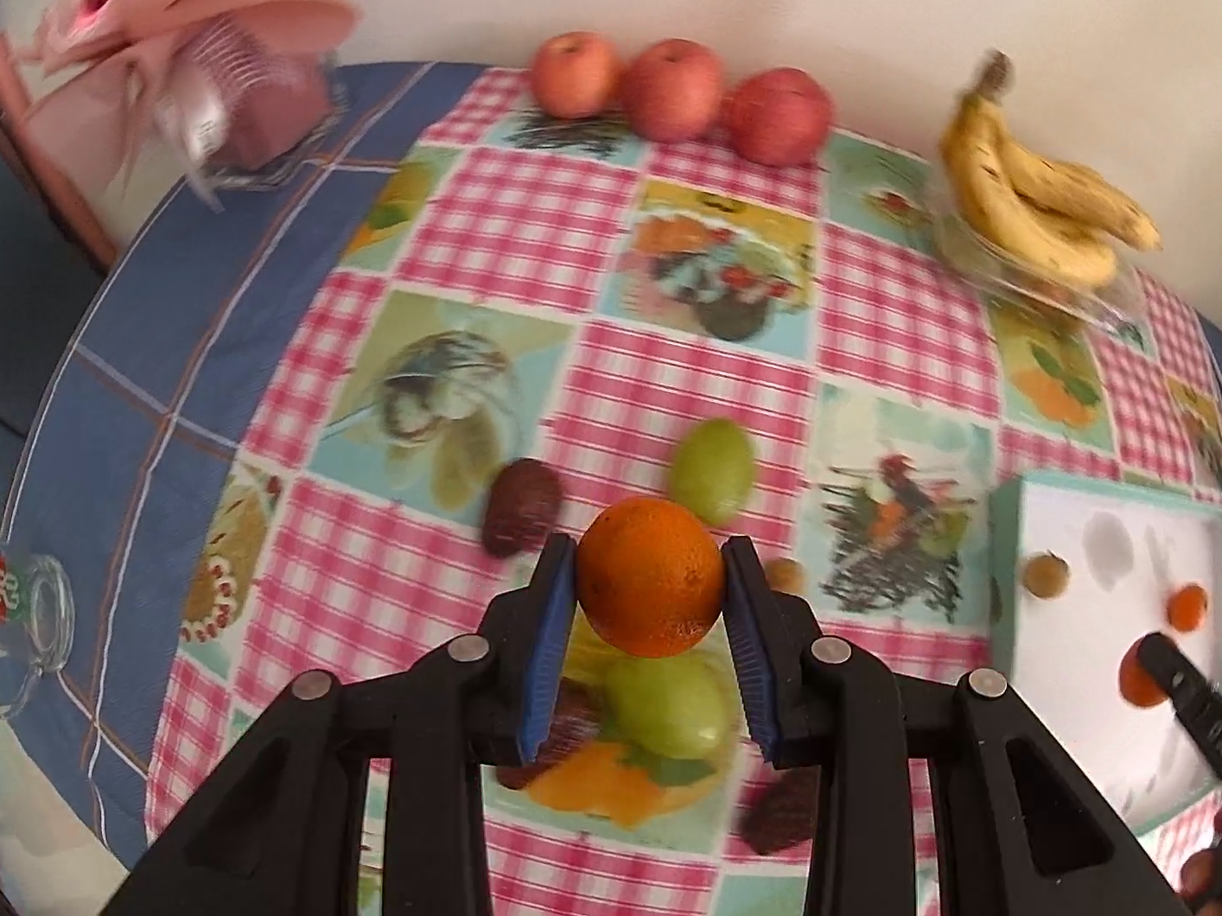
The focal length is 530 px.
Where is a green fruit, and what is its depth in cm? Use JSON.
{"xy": [712, 473], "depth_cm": 21.3}
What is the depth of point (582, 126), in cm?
35.2
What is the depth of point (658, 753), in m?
0.17
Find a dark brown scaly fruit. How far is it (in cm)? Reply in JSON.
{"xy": [573, 719], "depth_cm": 17.1}
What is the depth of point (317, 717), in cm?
5.4
